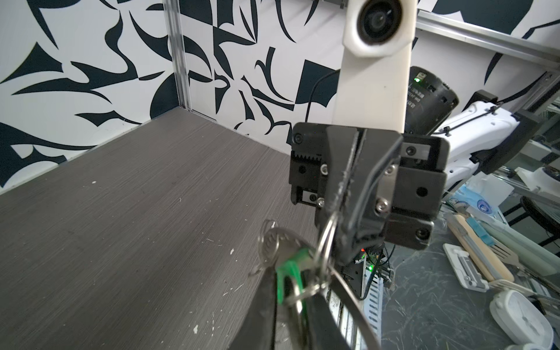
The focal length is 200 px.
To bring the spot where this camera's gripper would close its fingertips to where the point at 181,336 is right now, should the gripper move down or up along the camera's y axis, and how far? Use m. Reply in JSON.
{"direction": "down", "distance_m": 0.213}

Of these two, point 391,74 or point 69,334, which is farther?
point 69,334

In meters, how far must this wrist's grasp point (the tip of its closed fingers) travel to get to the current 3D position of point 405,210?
0.088

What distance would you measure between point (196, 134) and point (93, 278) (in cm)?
45.7

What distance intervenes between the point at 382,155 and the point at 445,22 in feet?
1.731

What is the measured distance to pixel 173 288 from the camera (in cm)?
37.0

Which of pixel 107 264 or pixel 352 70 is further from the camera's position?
pixel 107 264

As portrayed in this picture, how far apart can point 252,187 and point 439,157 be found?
504mm

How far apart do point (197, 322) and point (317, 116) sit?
0.589 metres

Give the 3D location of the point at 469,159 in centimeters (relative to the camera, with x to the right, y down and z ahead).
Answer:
(31.6, -1.2, 34.0)

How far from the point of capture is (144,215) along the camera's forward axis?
45.5 centimetres

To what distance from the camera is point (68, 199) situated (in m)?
0.447

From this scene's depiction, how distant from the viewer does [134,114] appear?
671 mm

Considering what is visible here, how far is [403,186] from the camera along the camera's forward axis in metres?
0.125

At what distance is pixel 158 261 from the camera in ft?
1.296

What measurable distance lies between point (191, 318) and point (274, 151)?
0.500 meters

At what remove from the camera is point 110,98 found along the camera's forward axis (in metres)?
0.590

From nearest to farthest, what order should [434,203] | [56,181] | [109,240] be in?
[434,203] < [109,240] < [56,181]

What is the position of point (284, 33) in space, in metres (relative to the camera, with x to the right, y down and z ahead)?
(-0.008, -0.365, 0.573)

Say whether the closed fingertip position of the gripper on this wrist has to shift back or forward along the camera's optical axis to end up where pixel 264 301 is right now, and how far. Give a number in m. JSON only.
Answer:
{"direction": "back", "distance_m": 0.021}

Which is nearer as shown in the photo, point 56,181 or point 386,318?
point 386,318

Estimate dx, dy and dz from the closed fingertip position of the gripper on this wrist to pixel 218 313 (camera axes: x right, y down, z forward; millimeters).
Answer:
(-126, 199, 264)

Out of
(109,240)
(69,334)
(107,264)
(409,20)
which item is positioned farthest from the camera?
(109,240)

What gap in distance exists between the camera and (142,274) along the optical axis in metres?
0.375

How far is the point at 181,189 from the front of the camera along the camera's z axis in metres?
0.528

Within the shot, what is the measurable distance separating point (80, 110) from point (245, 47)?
1.615 feet

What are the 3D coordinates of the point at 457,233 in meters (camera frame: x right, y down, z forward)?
(0.493, 0.180, 0.567)
